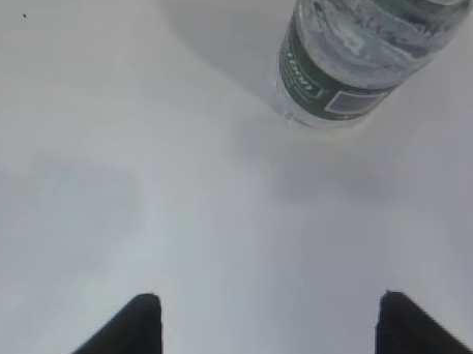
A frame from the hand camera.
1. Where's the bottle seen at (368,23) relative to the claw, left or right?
right
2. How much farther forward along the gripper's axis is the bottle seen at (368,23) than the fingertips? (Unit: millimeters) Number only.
70
